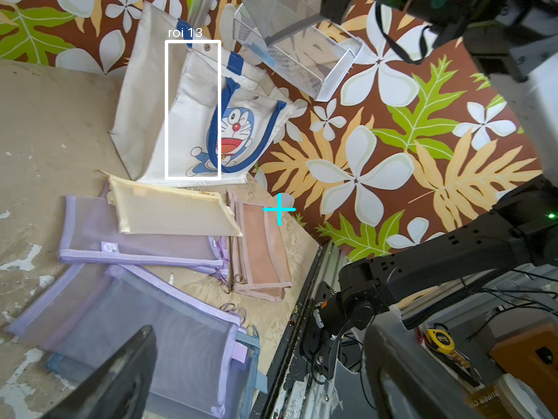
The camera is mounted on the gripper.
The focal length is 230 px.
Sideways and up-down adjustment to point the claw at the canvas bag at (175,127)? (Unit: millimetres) left: 142 / up: 23
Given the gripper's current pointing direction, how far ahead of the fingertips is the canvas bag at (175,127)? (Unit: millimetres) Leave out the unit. 339
